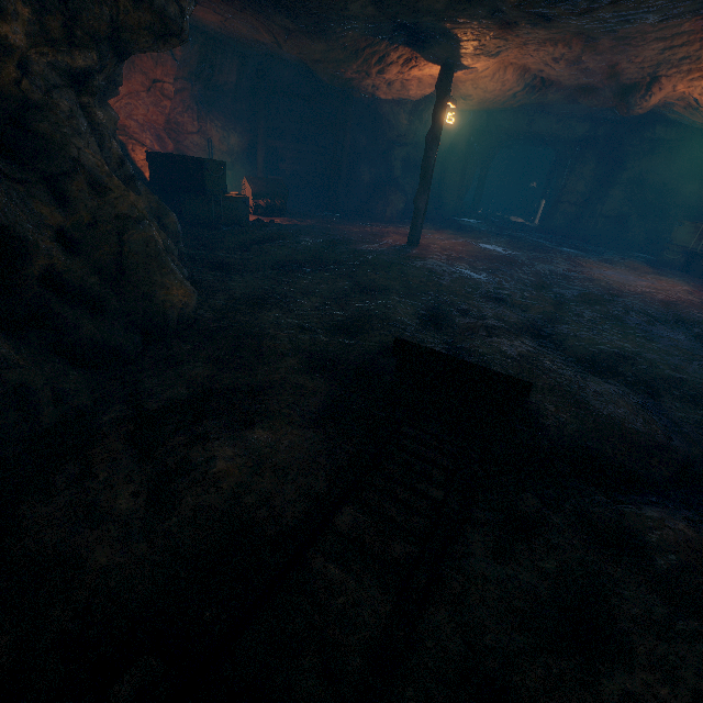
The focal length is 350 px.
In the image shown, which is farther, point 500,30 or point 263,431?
point 500,30

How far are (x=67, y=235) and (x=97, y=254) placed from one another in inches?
13.0

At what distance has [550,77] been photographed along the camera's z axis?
1088 cm

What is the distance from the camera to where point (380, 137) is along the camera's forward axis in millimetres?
15883

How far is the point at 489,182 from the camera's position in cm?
2727

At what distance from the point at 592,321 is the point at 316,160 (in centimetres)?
1282

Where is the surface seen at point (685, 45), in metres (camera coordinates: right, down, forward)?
(7.57, -6.93, 7.96)

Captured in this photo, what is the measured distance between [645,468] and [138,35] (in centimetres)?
782

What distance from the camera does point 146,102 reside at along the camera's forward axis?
458 inches

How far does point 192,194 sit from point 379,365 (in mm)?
9035

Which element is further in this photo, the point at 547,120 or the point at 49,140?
the point at 547,120

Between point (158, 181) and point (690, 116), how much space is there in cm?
1682

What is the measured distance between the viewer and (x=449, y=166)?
1933 centimetres

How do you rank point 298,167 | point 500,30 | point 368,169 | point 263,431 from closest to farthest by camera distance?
point 263,431
point 500,30
point 298,167
point 368,169

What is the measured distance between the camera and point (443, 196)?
784 inches

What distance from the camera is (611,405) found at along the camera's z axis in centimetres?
393

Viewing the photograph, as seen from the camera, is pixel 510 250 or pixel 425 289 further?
pixel 510 250

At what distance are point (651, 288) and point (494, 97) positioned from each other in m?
8.27

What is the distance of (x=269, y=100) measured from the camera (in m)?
14.5

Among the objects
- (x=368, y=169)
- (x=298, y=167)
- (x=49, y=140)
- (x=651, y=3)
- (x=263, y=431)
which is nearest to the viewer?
(x=263, y=431)

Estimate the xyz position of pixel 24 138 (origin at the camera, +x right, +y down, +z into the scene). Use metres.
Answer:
(-3.48, -2.26, 3.74)

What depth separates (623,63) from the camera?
9195mm

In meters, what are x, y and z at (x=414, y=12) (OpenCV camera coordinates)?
(1.10, -5.92, 6.14)
